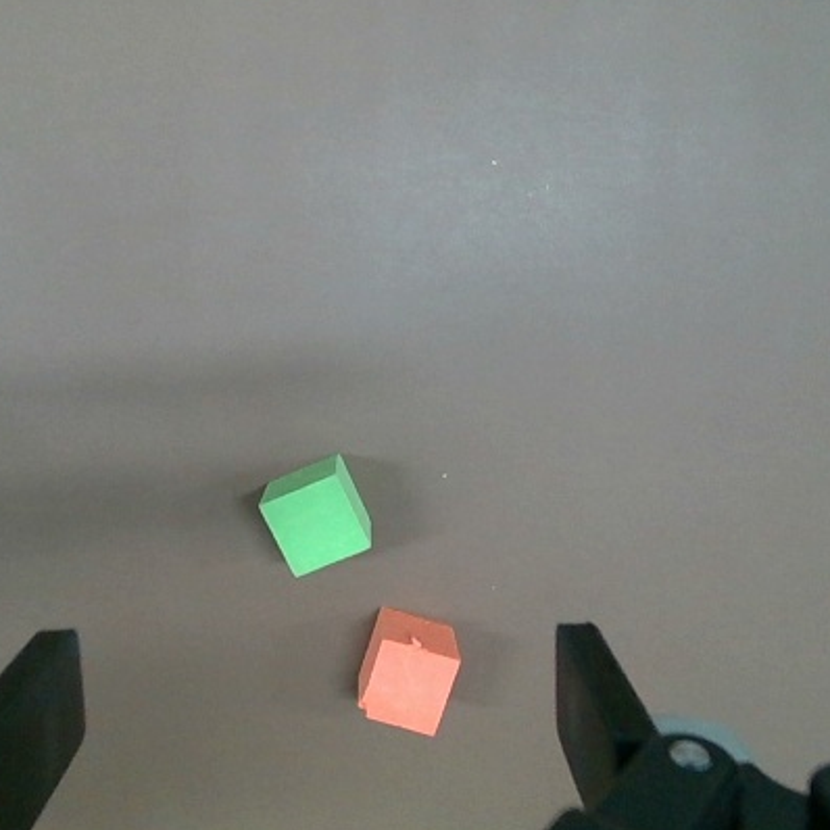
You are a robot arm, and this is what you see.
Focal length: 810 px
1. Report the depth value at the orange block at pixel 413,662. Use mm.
580
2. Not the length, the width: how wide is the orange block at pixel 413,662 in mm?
66
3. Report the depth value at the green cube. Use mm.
568
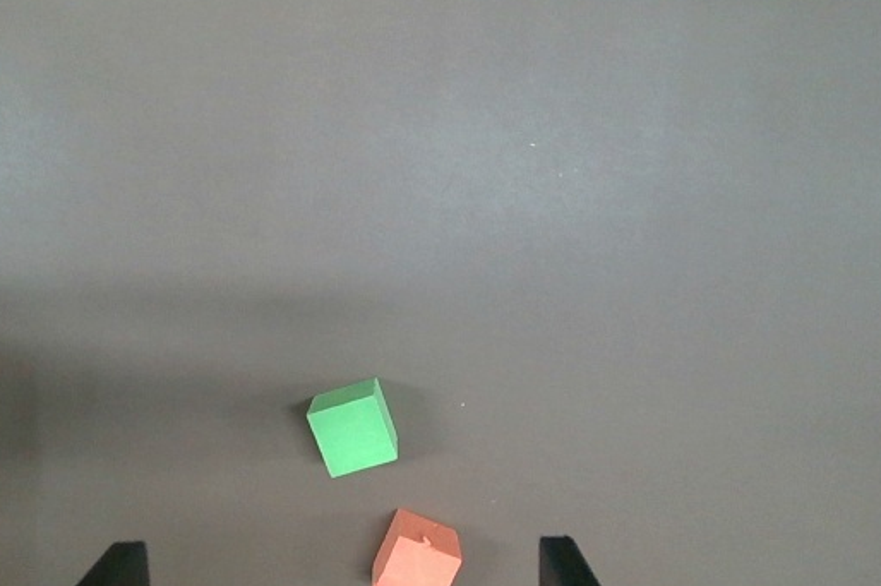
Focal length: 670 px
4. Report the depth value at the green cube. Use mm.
553
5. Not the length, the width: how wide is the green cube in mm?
65
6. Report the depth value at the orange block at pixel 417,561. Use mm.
569
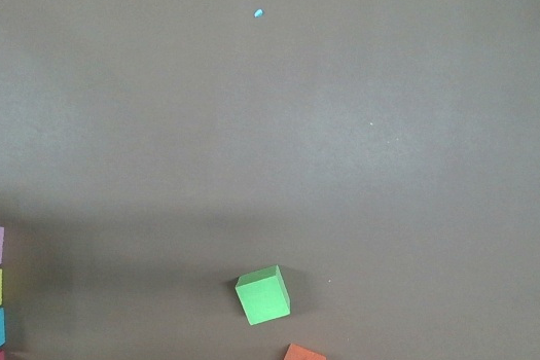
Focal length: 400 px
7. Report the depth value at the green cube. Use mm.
550
